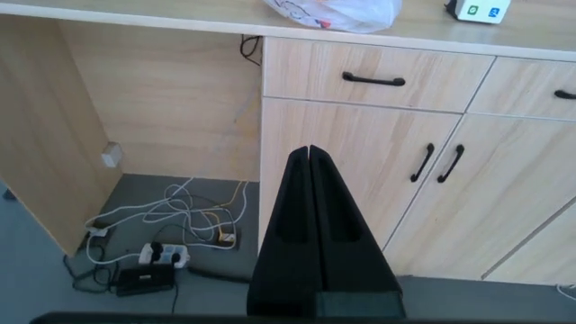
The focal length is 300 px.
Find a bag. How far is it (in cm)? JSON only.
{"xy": [356, 16], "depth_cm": 49.5}
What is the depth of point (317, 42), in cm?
56.9
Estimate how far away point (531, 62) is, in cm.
59.6
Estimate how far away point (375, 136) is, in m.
0.724
